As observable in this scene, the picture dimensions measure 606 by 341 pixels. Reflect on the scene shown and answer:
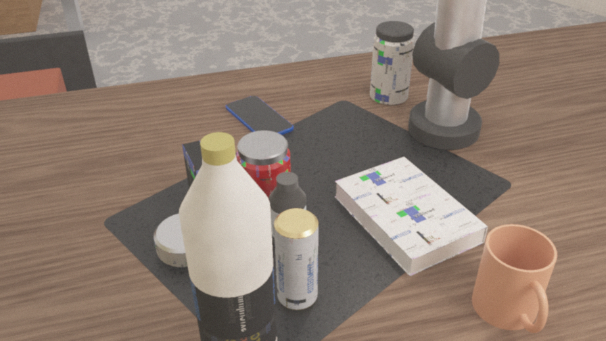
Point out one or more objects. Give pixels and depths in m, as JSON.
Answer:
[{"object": "book", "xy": [410, 215], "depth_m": 0.865}, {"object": "can", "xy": [296, 258], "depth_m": 0.705}, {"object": "mug", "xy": [510, 286], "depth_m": 0.697}, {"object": "bottle", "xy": [228, 247], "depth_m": 0.543}]

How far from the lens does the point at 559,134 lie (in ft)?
3.589

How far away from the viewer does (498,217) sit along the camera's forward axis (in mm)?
910

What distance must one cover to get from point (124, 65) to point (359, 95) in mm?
1883

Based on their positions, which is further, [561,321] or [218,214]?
[561,321]

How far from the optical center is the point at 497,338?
729 mm

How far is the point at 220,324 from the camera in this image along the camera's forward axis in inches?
24.00

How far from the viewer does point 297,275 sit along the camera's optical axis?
72.3 centimetres

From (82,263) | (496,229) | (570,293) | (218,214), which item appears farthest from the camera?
(82,263)

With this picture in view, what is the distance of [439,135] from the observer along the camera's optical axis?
103.7 centimetres

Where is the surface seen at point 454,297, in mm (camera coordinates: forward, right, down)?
(783, 201, 168)

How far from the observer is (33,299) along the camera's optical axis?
78.4 centimetres

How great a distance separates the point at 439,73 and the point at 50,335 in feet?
2.311

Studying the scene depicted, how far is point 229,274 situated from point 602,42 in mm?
1228

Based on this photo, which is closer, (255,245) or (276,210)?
(255,245)

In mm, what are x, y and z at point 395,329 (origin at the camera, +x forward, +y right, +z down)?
(742, 117, 200)

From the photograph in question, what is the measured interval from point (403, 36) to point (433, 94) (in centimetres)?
13.6

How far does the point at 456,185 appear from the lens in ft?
3.193
